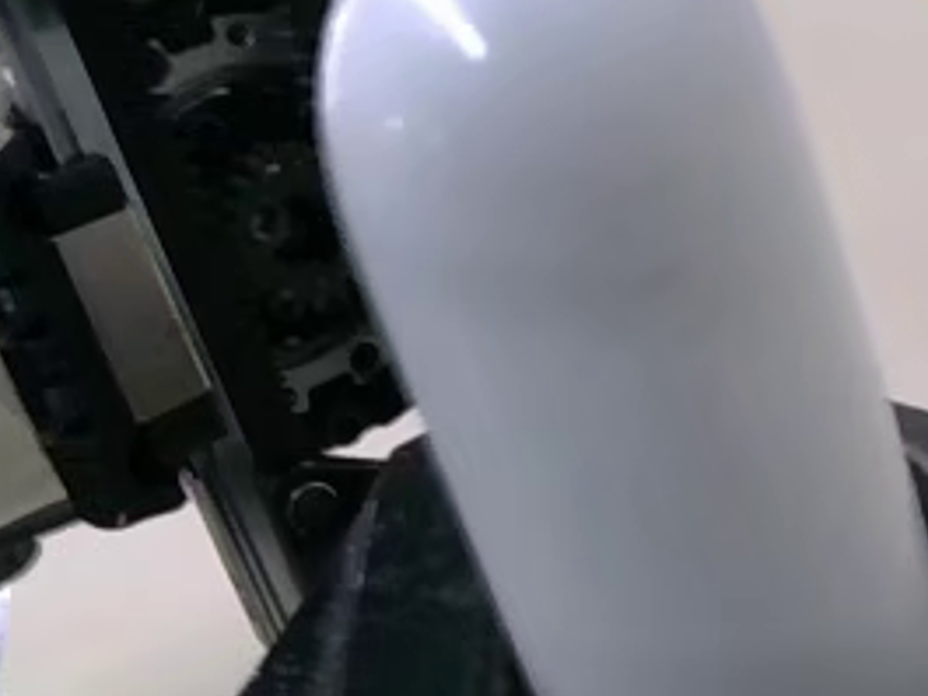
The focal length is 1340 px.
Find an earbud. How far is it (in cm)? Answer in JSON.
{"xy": [576, 183], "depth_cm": 5.9}
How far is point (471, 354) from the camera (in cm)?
6.2
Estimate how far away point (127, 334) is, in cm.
13.7
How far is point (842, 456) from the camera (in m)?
0.063
